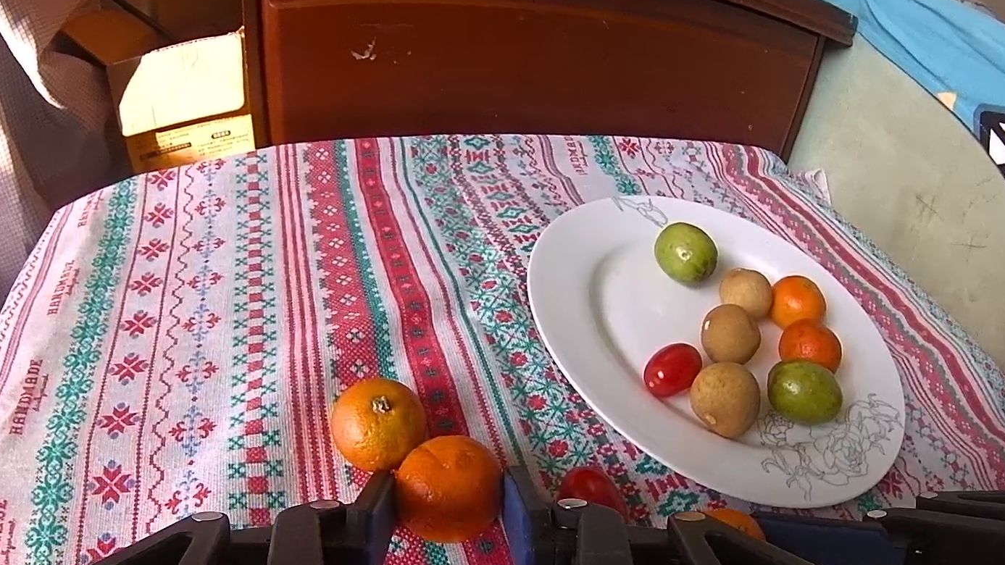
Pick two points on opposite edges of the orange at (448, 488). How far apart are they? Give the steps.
Real size ~ 2.9 cm
Endpoints: (448, 435), (448, 542)
Size in the image = 542 - 435 = 107 px
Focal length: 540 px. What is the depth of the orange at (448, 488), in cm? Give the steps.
Distance from the camera = focal length * real size / size in the image = 540 * 2.9 / 107 = 14.6 cm
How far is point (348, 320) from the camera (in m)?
0.221
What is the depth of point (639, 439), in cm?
17.7
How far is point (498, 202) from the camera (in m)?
0.296
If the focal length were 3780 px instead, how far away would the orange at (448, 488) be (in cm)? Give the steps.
Distance from the camera = focal length * real size / size in the image = 3780 * 2.9 / 107 = 102.4 cm
